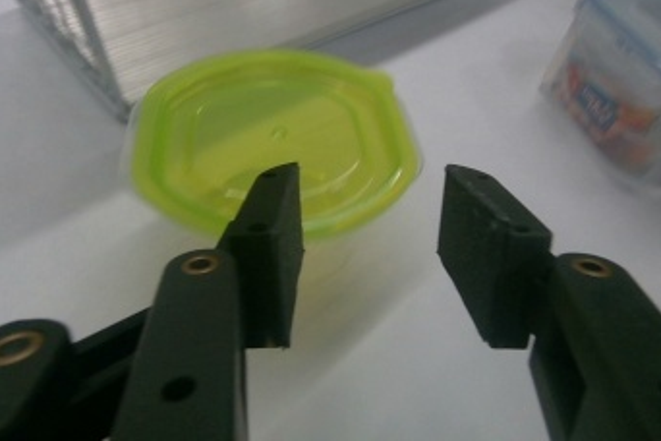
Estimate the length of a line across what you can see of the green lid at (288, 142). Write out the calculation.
Actual size ≈ 10.8 cm
Endpoints: (137, 137), (415, 148)
Size in the image = √((415 - 137)² + (148 - 137)²) = 278 px
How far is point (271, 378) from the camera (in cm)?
16.4
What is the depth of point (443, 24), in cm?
35.1
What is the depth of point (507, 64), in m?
0.326
